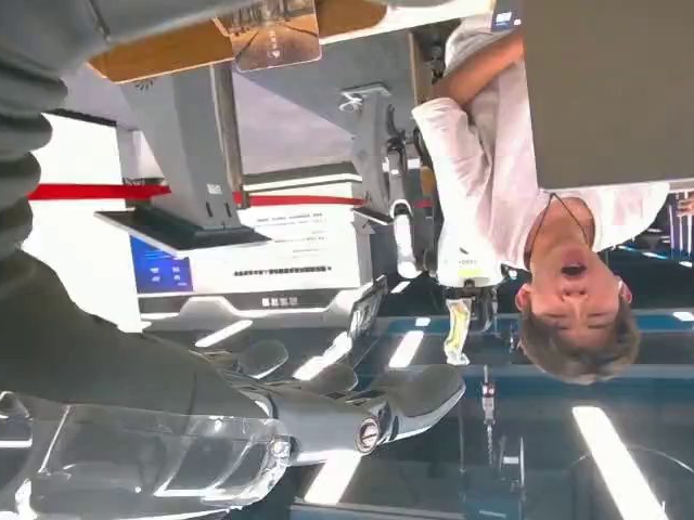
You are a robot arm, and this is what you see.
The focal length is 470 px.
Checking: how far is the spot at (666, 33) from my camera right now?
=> 32 cm.
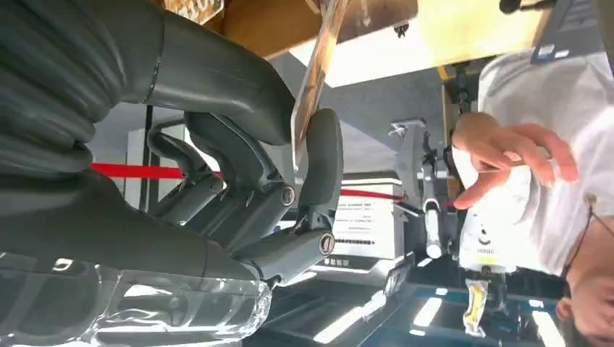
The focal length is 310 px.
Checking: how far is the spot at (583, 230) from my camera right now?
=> 66 cm.
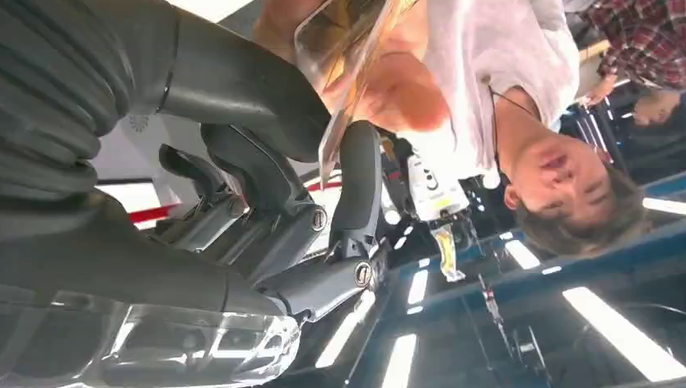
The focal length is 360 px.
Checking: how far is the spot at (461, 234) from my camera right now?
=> 211 cm.
